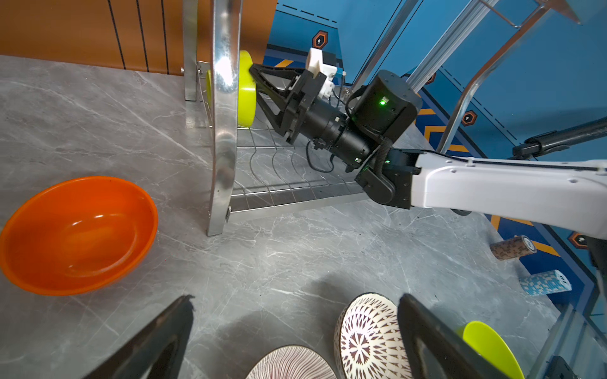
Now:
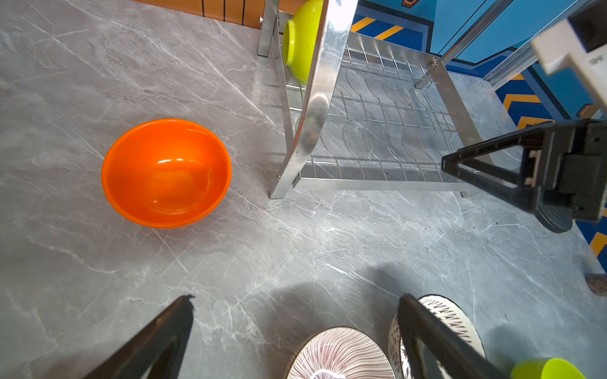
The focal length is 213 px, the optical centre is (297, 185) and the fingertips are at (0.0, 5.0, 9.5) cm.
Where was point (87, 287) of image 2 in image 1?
out of view
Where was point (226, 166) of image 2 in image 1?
[152, 214]
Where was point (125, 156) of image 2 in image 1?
[30, 225]
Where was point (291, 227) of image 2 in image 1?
[233, 260]
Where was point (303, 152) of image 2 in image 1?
[223, 189]
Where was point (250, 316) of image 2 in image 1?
[195, 364]
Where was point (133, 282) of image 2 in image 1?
[48, 363]
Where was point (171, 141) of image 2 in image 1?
[87, 199]
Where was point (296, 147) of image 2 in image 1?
[216, 186]
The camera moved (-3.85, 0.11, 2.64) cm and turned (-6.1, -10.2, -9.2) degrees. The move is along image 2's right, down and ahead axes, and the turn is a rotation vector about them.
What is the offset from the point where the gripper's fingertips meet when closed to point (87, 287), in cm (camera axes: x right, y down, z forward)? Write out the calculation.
Match in image 1: out of view, so can't triangulate
Depth by eye ≈ 19.8 cm
Right of the camera ≈ -19.5 cm
Down from the camera ≈ 8.9 cm
Offset = (right, down, depth) - fingertips = (-19.5, 8.9, 19.8) - (0.0, 5.0, 9.5) = (-19.5, 3.9, 10.3) cm
Between the fingers? no
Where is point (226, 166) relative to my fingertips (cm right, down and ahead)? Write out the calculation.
Match in image 1: (152, 214)
Lens distortion: small
Corrected for the turn = (152, 214) rotated by (6.1, 10.2, 9.2) degrees = (202, 171)
Parallax in x = 202 - 226 = -24 px
Pixels from centre = 202 - 297 = -95 px
Depth = (focal length * move right - pixels from centre * move ahead) / parallax = (213 * (-3.85) - (-95) * 2.64) / (-24) = (-820.05 - (-250.8)) / (-24) = -569.25 / (-24) = 23.7 cm
Right of the camera = (x - centre x) * depth / focal length = (226 - 297) * 23.7 / 213 = -7.9 cm
Down from the camera = (y - centre y) * depth / focal length = (166 - 185) * 23.7 / 213 = -2.1 cm
Offset = (right, down, depth) - fingertips = (-7.9, -2.1, 23.7) - (0.0, 5.0, 9.5) = (-7.9, -7.1, 14.2) cm
Between the fingers? no
